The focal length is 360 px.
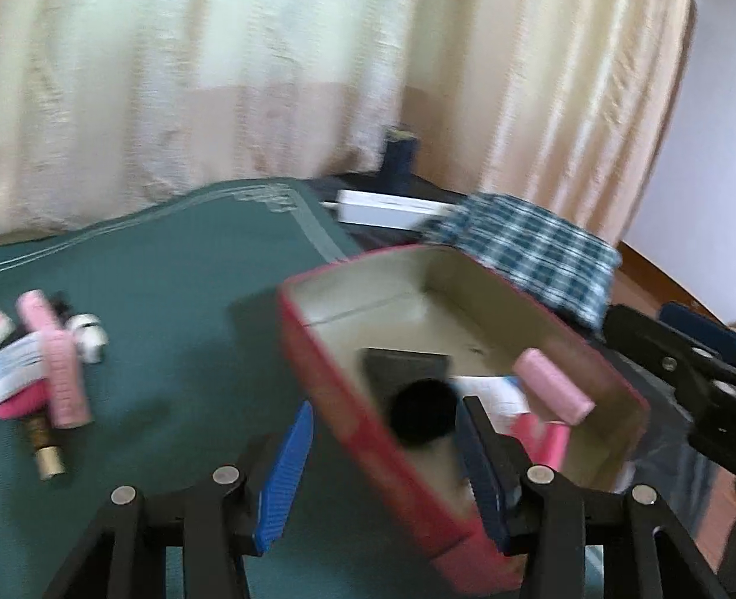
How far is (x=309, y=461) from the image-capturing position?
215 millimetres

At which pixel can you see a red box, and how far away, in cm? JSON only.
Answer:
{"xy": [355, 416], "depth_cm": 19.3}

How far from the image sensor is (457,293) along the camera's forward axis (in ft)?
1.144

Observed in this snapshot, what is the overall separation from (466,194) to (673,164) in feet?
7.004

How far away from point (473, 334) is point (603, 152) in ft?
3.148

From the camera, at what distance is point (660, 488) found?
0.657ft

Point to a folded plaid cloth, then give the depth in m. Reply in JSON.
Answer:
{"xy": [532, 251], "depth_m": 0.352}

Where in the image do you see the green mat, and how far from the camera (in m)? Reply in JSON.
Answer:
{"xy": [173, 280], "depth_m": 0.328}

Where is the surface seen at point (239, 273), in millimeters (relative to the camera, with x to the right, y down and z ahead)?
(-130, -27, 350)

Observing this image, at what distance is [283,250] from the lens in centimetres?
38.9

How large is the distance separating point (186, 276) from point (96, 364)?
0.434 ft

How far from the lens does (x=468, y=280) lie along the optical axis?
1.091 ft

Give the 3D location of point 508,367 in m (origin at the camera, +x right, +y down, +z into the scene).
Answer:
(0.122, 0.059, 0.295)

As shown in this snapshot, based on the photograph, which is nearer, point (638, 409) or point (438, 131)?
point (638, 409)

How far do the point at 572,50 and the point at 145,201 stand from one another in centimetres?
80.9

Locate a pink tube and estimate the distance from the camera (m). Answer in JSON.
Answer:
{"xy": [552, 386], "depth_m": 0.250}

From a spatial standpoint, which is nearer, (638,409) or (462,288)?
(638,409)

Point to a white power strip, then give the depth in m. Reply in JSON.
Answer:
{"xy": [385, 209], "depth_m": 0.459}

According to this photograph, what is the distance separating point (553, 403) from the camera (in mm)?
247

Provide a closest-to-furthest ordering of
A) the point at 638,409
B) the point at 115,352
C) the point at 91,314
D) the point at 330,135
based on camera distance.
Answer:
1. the point at 638,409
2. the point at 115,352
3. the point at 91,314
4. the point at 330,135

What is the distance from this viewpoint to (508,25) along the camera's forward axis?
40.0cm

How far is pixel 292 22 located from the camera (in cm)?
37.5
